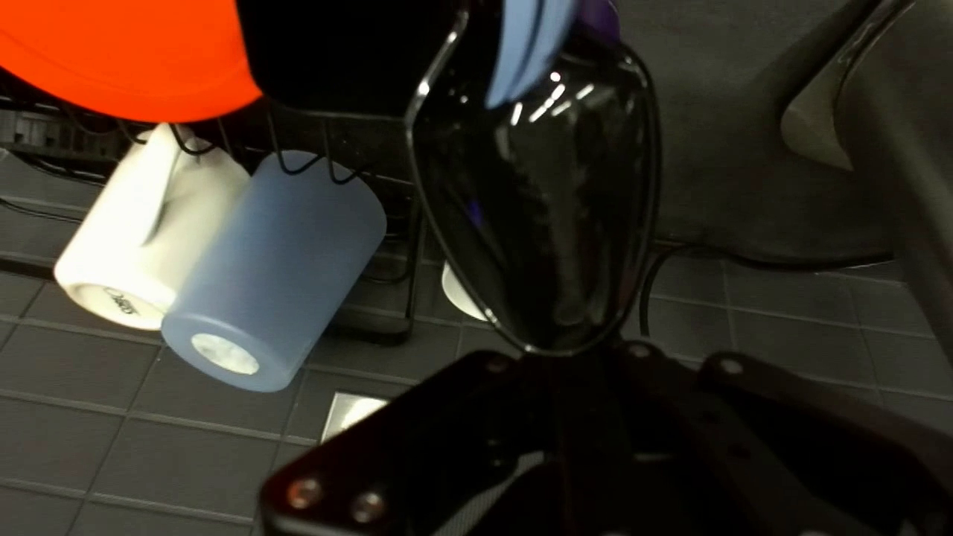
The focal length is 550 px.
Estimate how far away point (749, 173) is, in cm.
36.9
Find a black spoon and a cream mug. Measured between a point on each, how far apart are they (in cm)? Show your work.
Black spoon: at (536, 224), depth ≈ 11.5 cm
Cream mug: at (141, 230), depth ≈ 28.4 cm
Offset across the image ≈ 18.7 cm
Depth offset = 28.4 - 11.5 = 16.9 cm
Straight-line distance = √(offset across the image² + depth offset²) = √(18.7² + 16.9²) = 25.2 cm
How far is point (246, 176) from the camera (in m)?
0.333
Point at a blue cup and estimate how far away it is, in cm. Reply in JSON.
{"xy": [276, 268], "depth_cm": 28.7}
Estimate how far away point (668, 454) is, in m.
0.098
